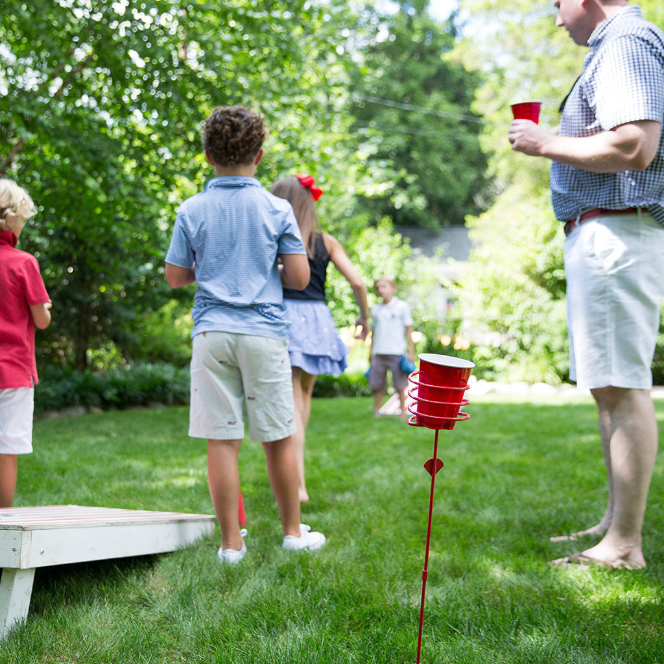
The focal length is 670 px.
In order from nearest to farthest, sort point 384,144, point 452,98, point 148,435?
point 148,435 → point 384,144 → point 452,98

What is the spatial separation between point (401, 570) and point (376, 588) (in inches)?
7.7

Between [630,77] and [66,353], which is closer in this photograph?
[630,77]

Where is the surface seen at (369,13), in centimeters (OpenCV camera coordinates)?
(145, -1237, 2608)

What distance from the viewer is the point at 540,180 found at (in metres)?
22.4

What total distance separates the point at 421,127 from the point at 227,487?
24996 millimetres

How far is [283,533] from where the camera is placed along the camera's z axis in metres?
2.87

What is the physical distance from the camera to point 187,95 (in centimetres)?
683

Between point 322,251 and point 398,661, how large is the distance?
7.51 feet

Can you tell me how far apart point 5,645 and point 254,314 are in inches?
53.1

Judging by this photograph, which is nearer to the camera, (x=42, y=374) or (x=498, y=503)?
(x=498, y=503)

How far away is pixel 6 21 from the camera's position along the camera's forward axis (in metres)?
6.14

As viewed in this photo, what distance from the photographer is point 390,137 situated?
24719mm

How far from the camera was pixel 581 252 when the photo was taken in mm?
2502

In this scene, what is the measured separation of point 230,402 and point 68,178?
484 centimetres

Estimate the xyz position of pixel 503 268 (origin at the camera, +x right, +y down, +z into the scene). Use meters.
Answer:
(3.78, -1.39, 14.82)

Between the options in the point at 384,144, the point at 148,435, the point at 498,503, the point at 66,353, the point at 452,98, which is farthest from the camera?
the point at 452,98

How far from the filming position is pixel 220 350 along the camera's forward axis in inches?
102

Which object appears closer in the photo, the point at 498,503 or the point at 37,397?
the point at 498,503

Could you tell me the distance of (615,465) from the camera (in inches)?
95.1

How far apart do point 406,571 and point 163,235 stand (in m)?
6.60

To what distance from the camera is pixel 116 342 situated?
11.1 m

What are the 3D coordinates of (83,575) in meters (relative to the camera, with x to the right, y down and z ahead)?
(-0.89, 0.87, 2.40)
